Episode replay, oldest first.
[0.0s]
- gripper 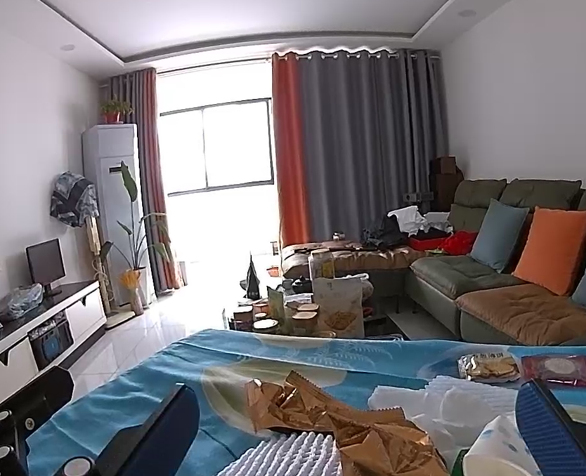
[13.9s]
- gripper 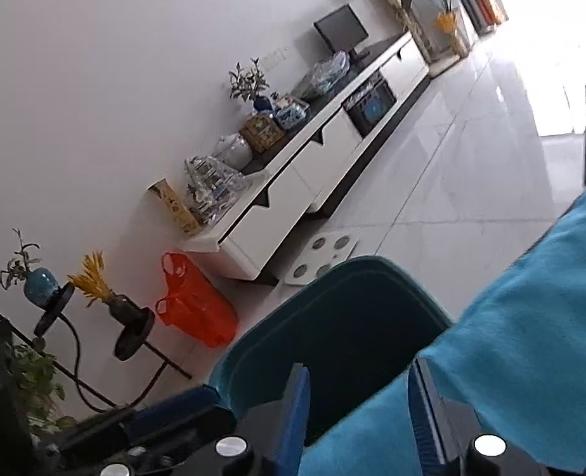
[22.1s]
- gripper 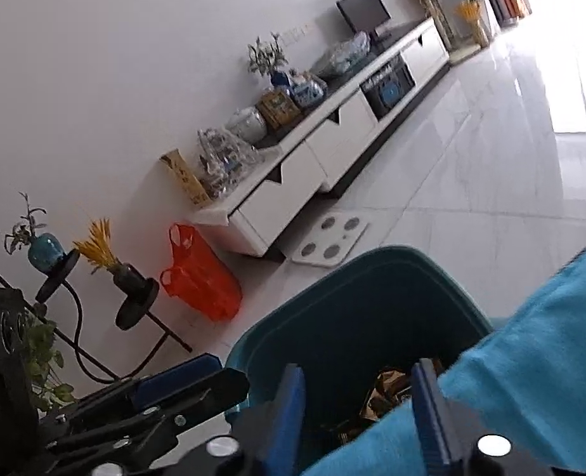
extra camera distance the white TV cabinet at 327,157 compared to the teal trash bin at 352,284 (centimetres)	135
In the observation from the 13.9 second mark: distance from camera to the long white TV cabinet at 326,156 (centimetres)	176
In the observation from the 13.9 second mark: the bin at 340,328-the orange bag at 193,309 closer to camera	bin
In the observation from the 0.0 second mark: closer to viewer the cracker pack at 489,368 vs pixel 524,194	cracker pack at 489,368
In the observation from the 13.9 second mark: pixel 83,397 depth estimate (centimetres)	126
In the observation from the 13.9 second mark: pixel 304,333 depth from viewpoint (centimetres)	35
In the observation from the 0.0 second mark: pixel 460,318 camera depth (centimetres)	153
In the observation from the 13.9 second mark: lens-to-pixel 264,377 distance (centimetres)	35
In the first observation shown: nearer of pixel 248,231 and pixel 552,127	pixel 552,127
